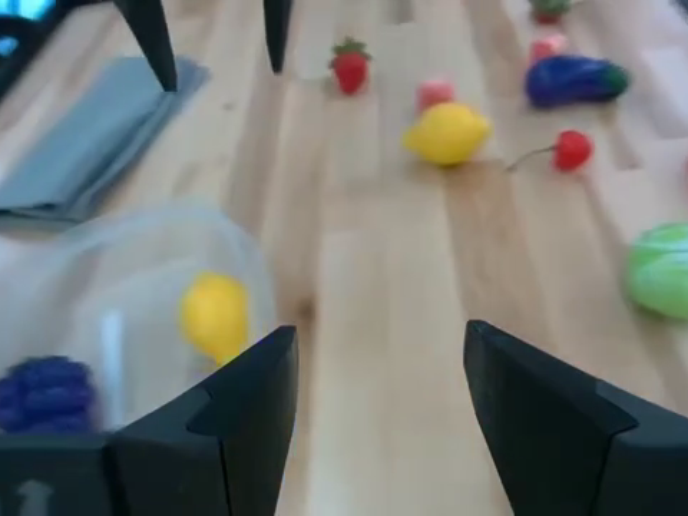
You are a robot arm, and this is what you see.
Q1. How far is the surface at (179, 158) located from the surface at (131, 386)?
A1. It comes to 0.217 m.

Q2. Work out how far the surface at (311, 145) is from the camera's viewpoint.
A2. Looks like 0.397 m.

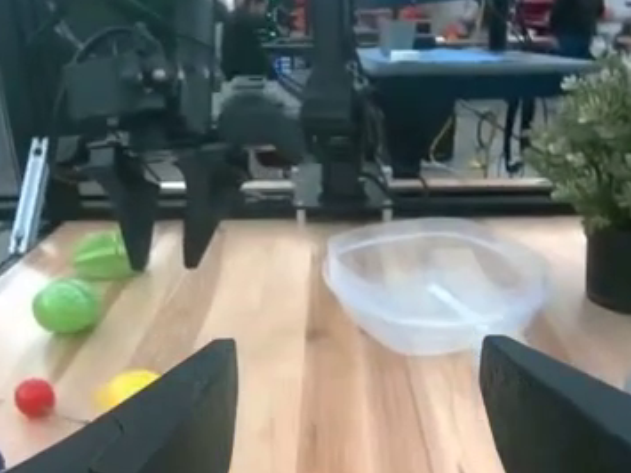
Q3. How far is the surface at (258, 146) located from the surface at (263, 100)?
A3. It comes to 0.030 m.

Q4. Work out how far the surface at (107, 408) is from the camera's viewpoint.
A4. Looks like 0.338 m.

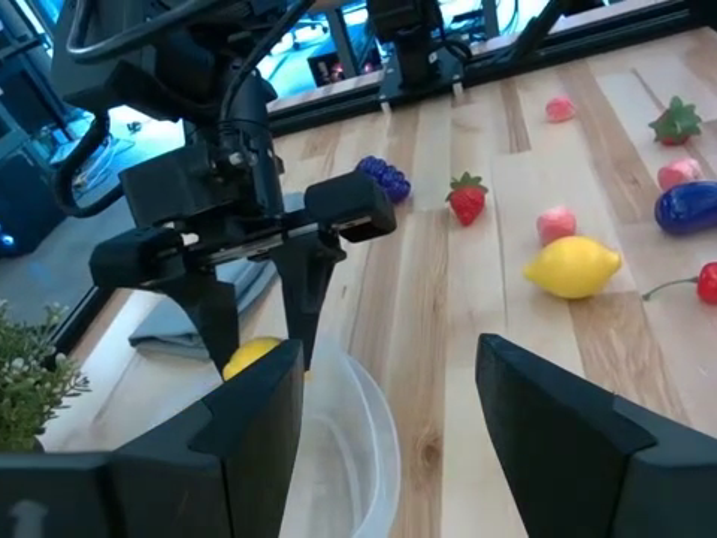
Q5. How far is the surface at (489, 260) located from the surface at (248, 214)?
A5. It comes to 0.222 m.

Q6. Work out how far the surface at (574, 277) is from the camera's viewpoint.
A6. Looks like 0.338 m.

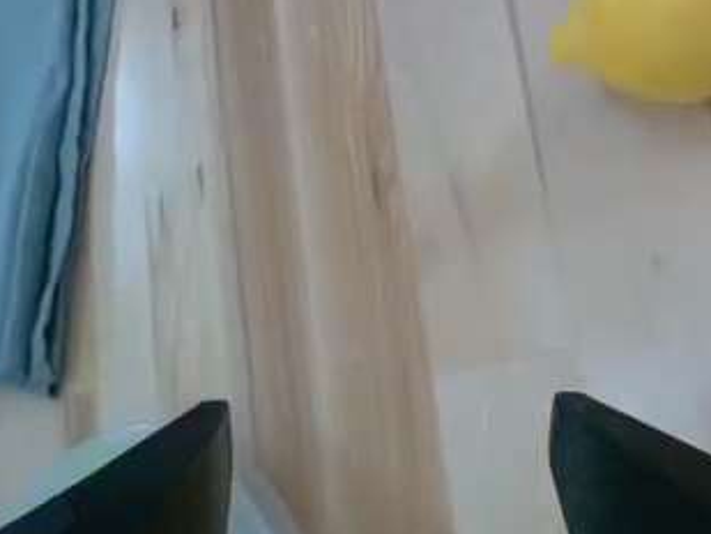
Q7. How far is the surface at (58, 383) located from the surface at (291, 19)?
A7. It comes to 0.199 m.

Q8. Work out how far the surface at (97, 127) is from the camera's viewpoint.
A8. Looks like 0.356 m.

